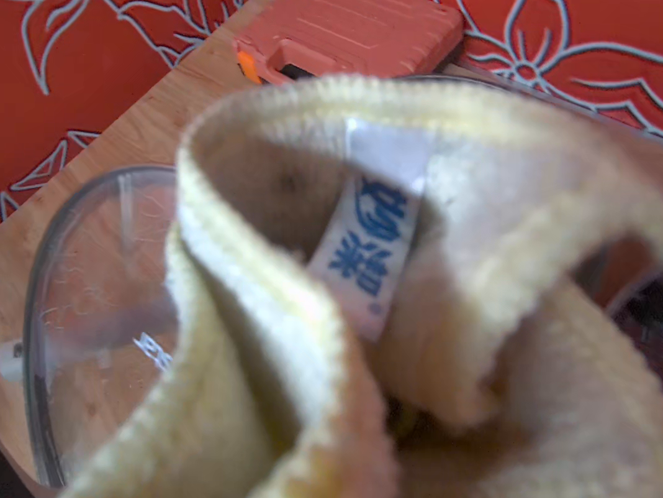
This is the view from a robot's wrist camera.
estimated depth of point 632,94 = 471mm
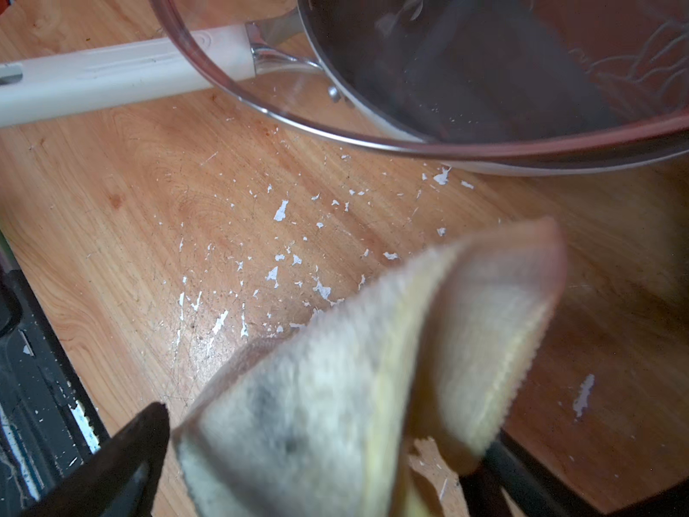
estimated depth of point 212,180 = 266mm
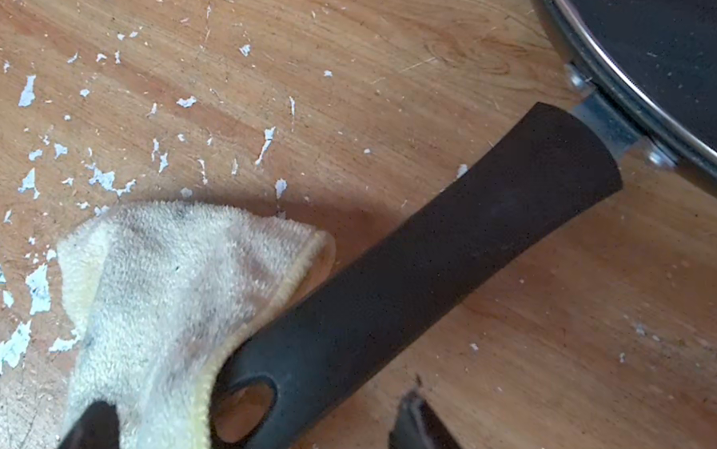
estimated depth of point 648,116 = 201mm
